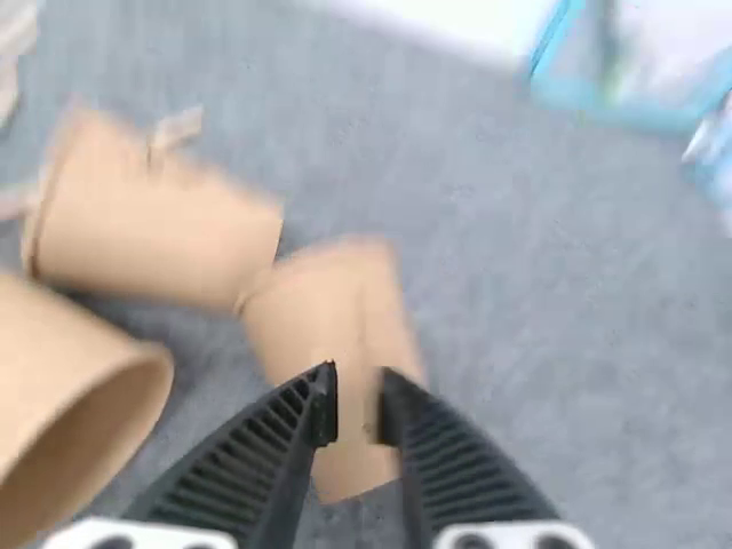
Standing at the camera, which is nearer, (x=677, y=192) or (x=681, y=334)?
(x=681, y=334)

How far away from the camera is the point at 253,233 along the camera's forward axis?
21.2 centimetres

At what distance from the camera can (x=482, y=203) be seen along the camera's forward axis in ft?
1.109

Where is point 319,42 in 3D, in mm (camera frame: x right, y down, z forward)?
(-29, -162, 374)

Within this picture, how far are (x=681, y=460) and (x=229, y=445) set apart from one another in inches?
10.92

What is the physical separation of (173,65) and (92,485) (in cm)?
24.0

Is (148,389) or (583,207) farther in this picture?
(583,207)

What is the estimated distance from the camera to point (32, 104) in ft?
0.890

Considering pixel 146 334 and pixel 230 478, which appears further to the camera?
pixel 146 334

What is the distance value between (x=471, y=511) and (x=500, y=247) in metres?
0.257

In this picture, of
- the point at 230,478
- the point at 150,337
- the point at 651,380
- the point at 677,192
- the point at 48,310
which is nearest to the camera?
the point at 230,478

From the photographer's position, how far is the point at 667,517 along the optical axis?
257 mm

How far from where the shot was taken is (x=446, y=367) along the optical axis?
262 mm

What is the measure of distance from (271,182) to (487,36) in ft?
0.915

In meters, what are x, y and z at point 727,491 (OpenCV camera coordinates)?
(0.198, 0.120, 0.278)

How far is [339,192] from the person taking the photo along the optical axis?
0.990 ft

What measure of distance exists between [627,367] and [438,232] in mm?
133

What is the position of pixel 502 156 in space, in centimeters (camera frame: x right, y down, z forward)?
(10.2, -8.1, 37.3)

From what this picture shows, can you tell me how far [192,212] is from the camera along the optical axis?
202 millimetres

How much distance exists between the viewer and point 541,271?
323 millimetres

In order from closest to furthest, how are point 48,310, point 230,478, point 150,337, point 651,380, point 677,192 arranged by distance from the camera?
point 230,478
point 48,310
point 150,337
point 651,380
point 677,192

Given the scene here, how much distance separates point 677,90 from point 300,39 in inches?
13.57

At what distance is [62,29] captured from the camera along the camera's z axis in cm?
30.2
